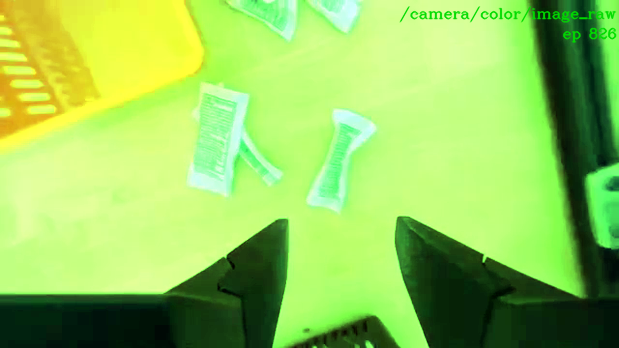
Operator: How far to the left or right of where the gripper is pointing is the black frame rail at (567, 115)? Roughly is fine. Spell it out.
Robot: fourteen centimetres right
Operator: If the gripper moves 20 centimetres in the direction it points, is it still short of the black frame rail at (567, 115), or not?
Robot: no
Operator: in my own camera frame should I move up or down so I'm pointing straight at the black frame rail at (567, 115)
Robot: up
